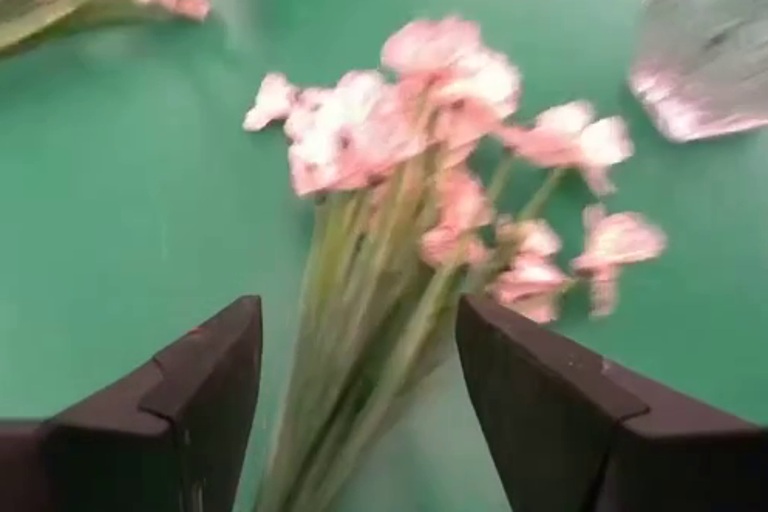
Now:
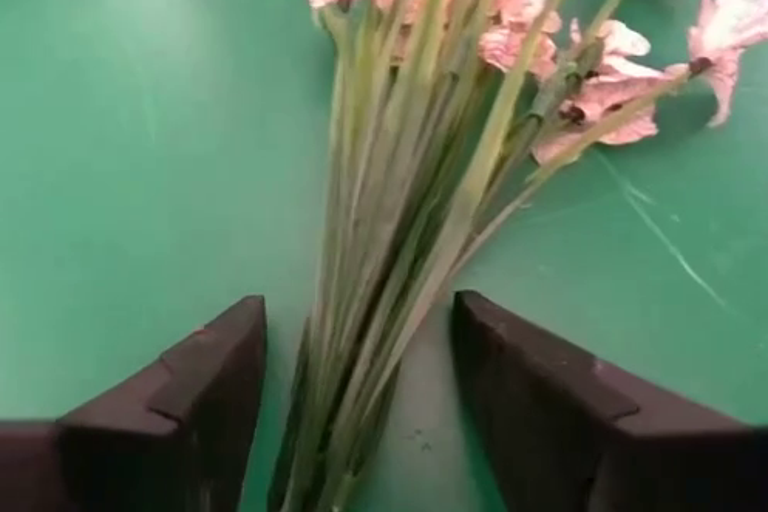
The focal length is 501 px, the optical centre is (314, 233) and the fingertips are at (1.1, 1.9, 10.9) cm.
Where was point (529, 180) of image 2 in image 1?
[443, 357]
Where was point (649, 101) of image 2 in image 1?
[550, 295]
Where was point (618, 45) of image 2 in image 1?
[533, 245]
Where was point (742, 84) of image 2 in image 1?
[621, 288]
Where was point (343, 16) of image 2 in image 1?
[319, 205]
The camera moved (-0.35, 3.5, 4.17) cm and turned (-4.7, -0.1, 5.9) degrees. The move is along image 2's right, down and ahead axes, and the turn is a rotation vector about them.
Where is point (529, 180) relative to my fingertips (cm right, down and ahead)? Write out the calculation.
Same point in image 1: (443, 357)
Lens distortion: small
Corrected for the turn = (443, 357) rotated by (4.7, 0.1, -5.9) degrees = (452, 301)
Disparity in y = 301 - 180 = 121 px
Pixels from centre = 301 - 233 = 68 px
Depth = (focal length * move down - pixels from centre * move ahead) / disparity = (501 * 3.5 - 68 * 4.17) / 121 = (1753.5 - 283.56) / 121 = 1469.94 / 121 = 12.1 cm
Right of the camera = (x - centre x) * depth / focal length = (529 - 314) * 12.1 / 501 = 5.2 cm
Down from the camera = (y - centre y) * depth / focal length = (180 - 233) * 12.1 / 501 = -1.3 cm
Offset = (right, down, depth) - fingertips = (5.2, -1.3, 12.1) - (1.1, 1.9, 10.9) = (4.1, -3.2, 1.2) cm
Is that point where the fingertips would close? no
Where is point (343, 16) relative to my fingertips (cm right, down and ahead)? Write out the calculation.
Same point in image 1: (319, 205)
Lens distortion: small
Corrected for the turn = (319, 205) rotated by (4.7, 0.1, -5.9) degrees = (315, 163)
Disparity in y = 163 - 16 = 147 px
Pixels from centre = 163 - 233 = -70 px
Depth = (focal length * move down - pixels from centre * move ahead) / disparity = (501 * 3.5 - (-70) * 4.17) / 147 = (1753.5 - (-291.9)) / 147 = 2045.4 / 147 = 13.9 cm
Right of the camera = (x - centre x) * depth / focal length = (343 - 314) * 13.9 / 501 = 0.8 cm
Down from the camera = (y - centre y) * depth / focal length = (16 - 233) * 13.9 / 501 = -6.0 cm
Offset = (right, down, depth) - fingertips = (0.8, -6.0, 13.9) - (1.1, 1.9, 10.9) = (-0.3, -7.9, 3.0) cm
Is that point where the fingertips would close? no
